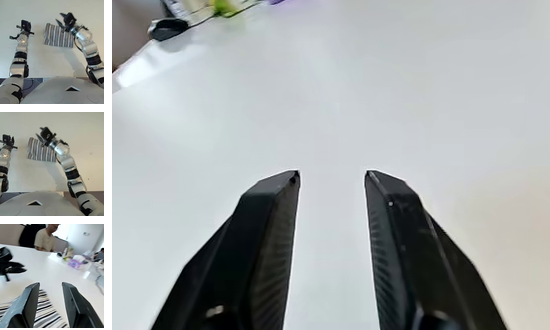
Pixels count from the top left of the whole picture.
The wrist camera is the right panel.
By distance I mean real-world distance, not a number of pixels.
Next, the distance between the spot at (255, 231) and the spot at (279, 283). Reply in plain English.
Answer:
That's roughly 1.6 cm.
Next, the distance between the spot at (156, 37) and the spot at (499, 313). Reply in plain English.
Answer:
That's roughly 91.0 cm.
Would you say the spot at (499, 313) lies more than 4 cm from where the camera is? Write 1 for yes and 0 for no.
Answer:
1
If you measured from the camera, how much farther would the spot at (170, 35) be than the spot at (255, 231)? Reply in plain English.
Answer:
Roughly 68.6 cm.
Find out if the spot at (156, 37) is farther than 150 cm from the camera
Write 1 for yes and 0 for no.
Answer:
0
